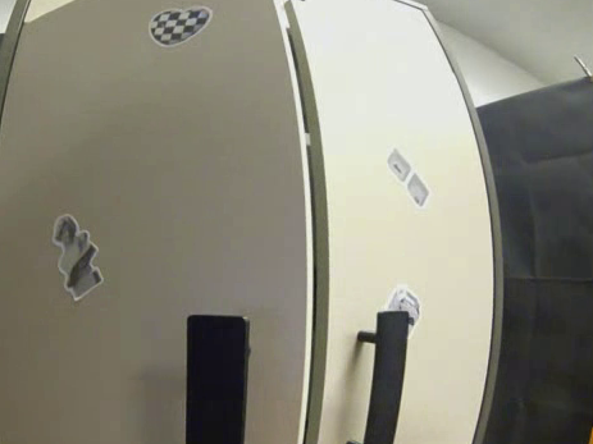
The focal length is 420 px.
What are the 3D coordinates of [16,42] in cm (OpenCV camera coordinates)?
(-25.9, -23.9, 32.1)

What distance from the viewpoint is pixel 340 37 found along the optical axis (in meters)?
0.256

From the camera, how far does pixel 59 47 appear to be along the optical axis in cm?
29.2

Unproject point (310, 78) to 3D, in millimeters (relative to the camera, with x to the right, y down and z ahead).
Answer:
(13, -90, 216)

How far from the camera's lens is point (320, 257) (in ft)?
0.628

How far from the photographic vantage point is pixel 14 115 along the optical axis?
0.295 meters

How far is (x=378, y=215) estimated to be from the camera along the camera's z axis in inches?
8.97

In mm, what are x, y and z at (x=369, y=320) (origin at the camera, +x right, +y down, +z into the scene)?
(40, 55, 207)

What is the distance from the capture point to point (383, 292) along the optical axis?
0.721 feet

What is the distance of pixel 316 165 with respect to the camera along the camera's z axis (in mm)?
203

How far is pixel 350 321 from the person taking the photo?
0.195m

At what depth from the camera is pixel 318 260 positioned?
19.1cm
